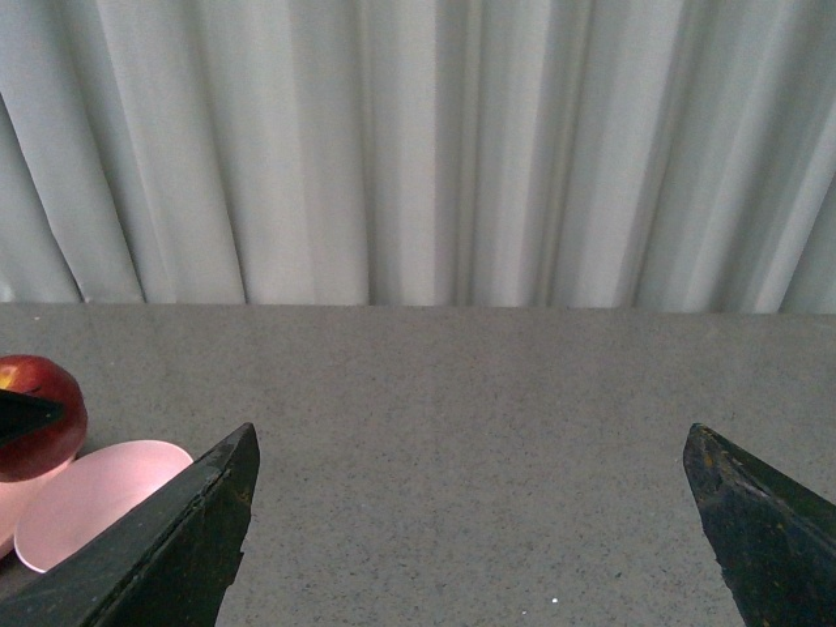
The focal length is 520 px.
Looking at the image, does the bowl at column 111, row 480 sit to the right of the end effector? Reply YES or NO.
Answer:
NO.
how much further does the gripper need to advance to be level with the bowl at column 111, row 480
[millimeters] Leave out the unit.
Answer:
233
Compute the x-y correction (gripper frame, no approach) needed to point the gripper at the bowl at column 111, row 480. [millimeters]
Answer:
left by 269, down by 267
